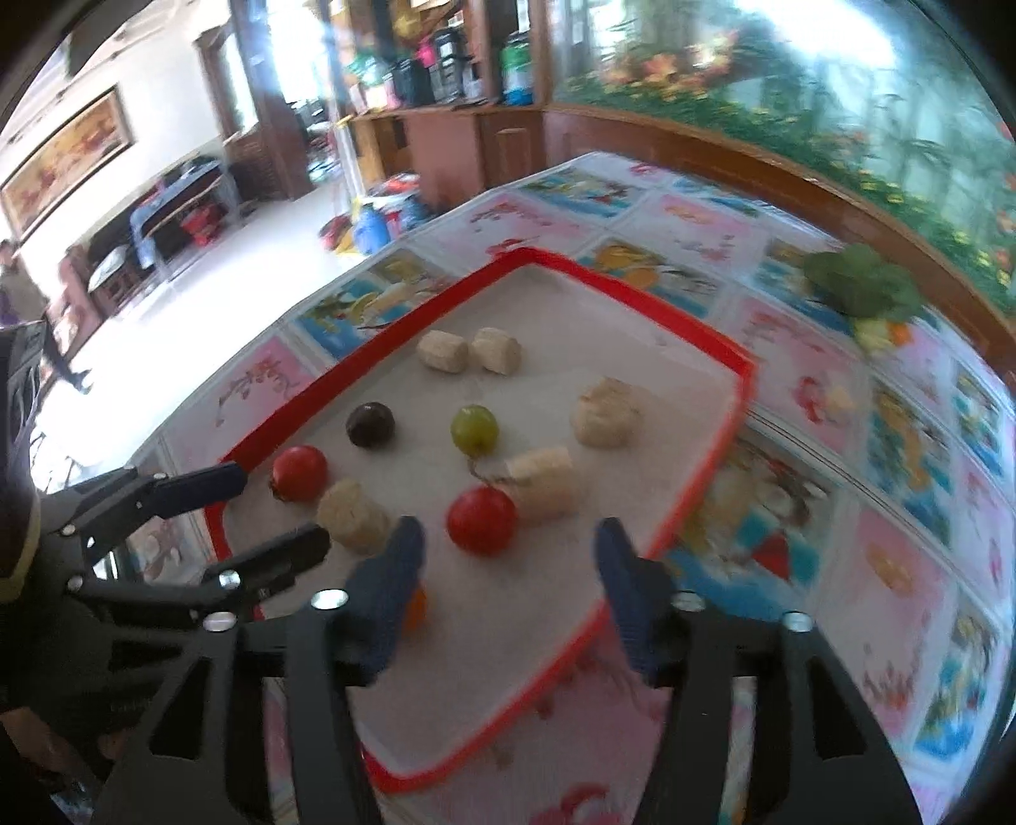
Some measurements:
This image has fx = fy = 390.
[request] How far back from the lens is the green fruit?
A. 0.111 m
B. 0.198 m
[reply] B. 0.198 m
[request] how wide would u say the green fruit is
A. 0.221 m
B. 0.026 m
C. 0.054 m
D. 0.109 m
[reply] B. 0.026 m
[request] From where this photo was taken, how far away is the tray?
A. 0.297 m
B. 0.159 m
[reply] B. 0.159 m
